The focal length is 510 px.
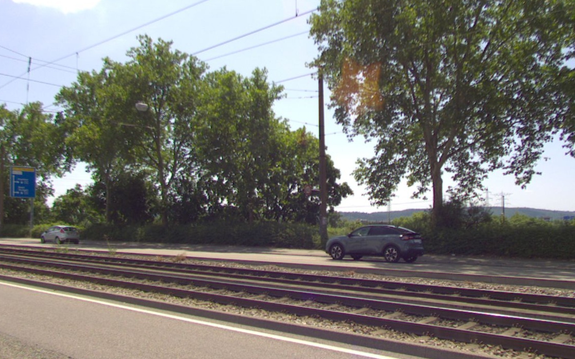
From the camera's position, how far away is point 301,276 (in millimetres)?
14352

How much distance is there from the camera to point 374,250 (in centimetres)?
2087

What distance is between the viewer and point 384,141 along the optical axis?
103ft

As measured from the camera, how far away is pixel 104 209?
53.3 metres

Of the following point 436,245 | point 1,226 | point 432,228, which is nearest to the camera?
point 436,245

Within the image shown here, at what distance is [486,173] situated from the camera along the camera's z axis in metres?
26.6

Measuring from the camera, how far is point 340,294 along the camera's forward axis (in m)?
10.5

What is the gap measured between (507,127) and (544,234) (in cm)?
523

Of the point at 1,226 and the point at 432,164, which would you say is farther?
the point at 1,226

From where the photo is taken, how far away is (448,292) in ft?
37.4

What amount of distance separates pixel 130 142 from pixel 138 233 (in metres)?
8.93

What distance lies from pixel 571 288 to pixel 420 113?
50.9 ft

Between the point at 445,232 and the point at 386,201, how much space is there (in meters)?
4.99

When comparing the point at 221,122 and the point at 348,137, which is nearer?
the point at 348,137

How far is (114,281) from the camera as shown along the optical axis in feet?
48.0

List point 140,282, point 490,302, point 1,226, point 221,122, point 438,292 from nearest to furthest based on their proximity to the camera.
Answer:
1. point 490,302
2. point 438,292
3. point 140,282
4. point 221,122
5. point 1,226

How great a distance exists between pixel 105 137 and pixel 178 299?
30.5 m

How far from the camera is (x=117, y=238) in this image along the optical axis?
46085mm

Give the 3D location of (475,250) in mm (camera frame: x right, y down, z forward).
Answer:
(9259, 3416, 24869)

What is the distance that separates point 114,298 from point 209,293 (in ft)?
8.54

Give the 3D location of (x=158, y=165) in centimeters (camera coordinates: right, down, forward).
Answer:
(-1100, -113, 4436)

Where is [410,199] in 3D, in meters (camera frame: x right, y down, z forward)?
(7.58, 1.23, 31.36)

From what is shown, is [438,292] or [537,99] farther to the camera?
[537,99]
